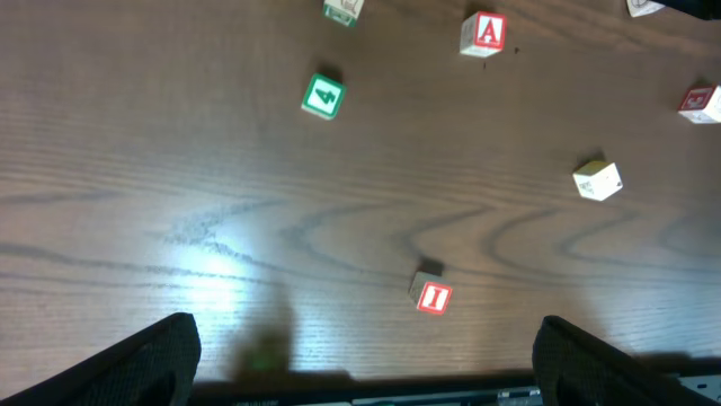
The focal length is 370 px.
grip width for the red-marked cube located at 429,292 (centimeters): 4
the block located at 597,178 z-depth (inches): 15
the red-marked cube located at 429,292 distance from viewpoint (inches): 14
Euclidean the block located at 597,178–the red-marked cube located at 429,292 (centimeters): 21
